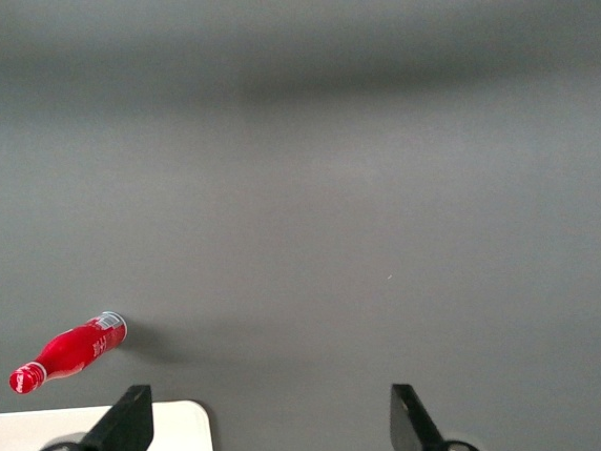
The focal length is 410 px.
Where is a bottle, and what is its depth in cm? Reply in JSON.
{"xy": [81, 346], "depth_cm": 50.2}
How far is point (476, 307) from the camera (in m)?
0.576
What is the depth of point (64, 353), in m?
0.481
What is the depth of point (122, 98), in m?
0.560
